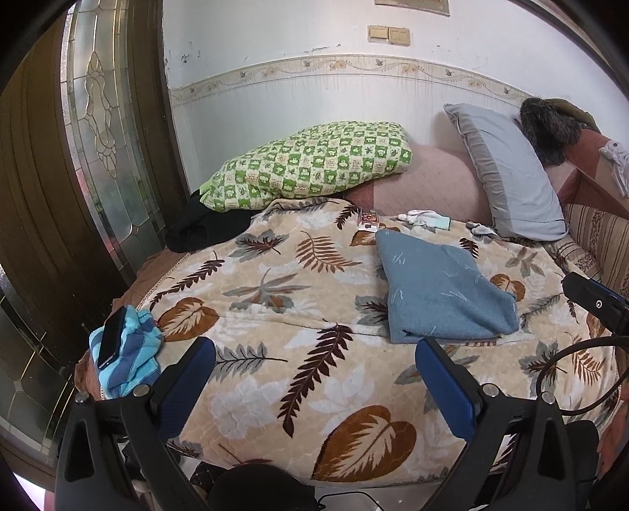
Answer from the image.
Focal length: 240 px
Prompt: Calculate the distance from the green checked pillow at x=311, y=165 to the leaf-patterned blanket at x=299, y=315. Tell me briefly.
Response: They're about 45.2 cm apart.

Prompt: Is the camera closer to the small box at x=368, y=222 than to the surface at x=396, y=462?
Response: No

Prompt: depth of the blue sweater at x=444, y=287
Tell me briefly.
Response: It's 39.8 cm away.

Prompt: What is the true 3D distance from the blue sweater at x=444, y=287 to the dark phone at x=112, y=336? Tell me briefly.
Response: Somewhere around 63.3 cm.

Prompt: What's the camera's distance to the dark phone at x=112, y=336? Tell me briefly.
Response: The depth is 32.4 cm.

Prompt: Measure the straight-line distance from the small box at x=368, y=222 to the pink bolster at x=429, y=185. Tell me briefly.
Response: About 25.8 cm.

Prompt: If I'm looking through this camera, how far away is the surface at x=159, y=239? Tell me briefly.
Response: Its depth is about 101.3 cm.

